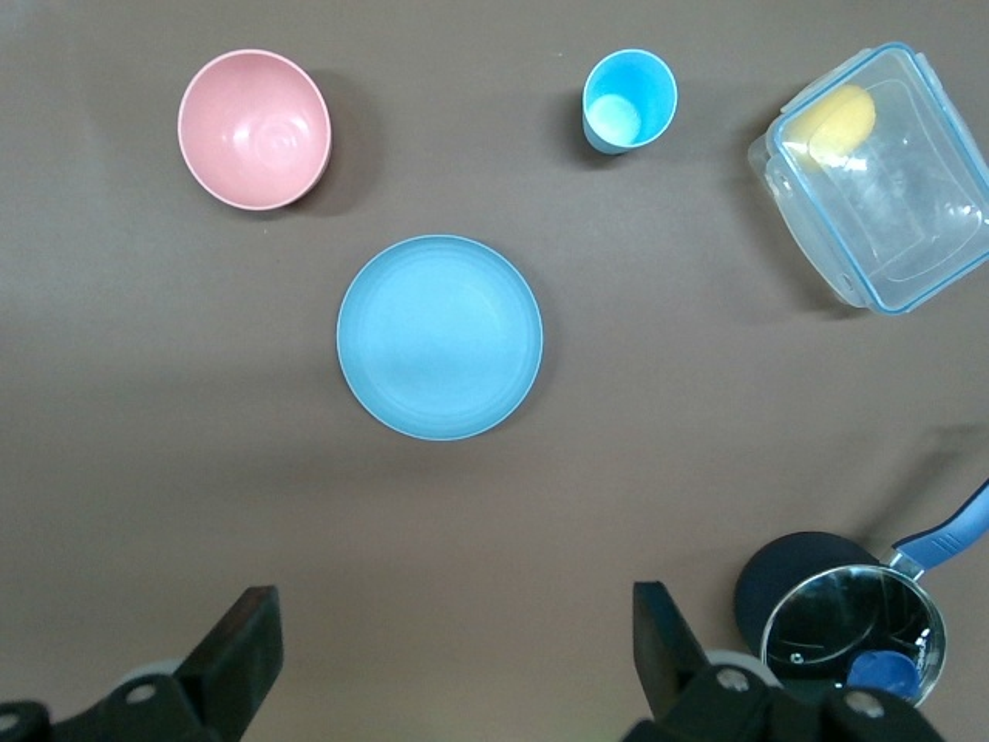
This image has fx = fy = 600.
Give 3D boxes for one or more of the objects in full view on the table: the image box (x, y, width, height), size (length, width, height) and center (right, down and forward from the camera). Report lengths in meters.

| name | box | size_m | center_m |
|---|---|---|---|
| blue cup | [583, 49, 95, 106] | [0.080, 0.074, 0.063] | [0.116, -0.232, 0.533] |
| pink bowl | [178, 49, 153, 161] | [0.131, 0.124, 0.052] | [-0.216, -0.219, 0.550] |

